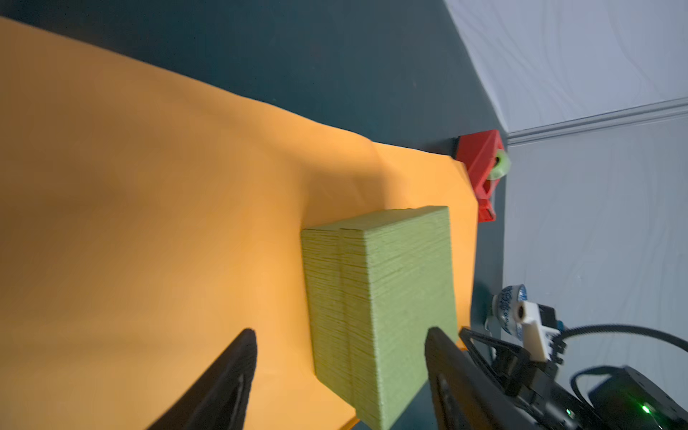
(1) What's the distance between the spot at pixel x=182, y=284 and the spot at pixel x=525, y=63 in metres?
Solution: approximately 0.73 m
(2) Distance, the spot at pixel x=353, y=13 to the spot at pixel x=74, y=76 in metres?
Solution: approximately 0.24 m
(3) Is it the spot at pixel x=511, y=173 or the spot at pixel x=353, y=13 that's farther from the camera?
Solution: the spot at pixel x=511, y=173
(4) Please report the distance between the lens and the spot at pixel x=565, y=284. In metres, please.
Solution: approximately 0.61 m
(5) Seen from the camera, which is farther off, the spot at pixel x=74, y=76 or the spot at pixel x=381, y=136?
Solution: the spot at pixel x=381, y=136
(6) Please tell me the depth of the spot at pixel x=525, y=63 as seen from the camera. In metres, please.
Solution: approximately 0.54 m
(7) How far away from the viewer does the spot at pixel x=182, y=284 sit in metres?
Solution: approximately 0.14 m
